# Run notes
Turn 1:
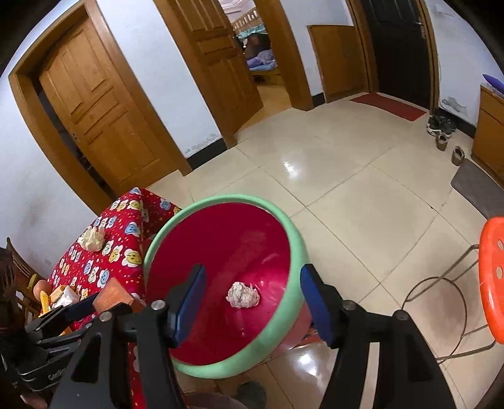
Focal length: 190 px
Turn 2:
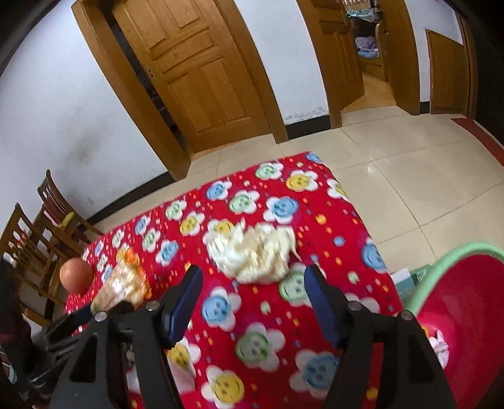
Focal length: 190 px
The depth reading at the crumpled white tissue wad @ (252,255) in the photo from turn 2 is 13.3 centimetres.
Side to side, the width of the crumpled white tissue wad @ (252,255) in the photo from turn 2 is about 4.3 centimetres.
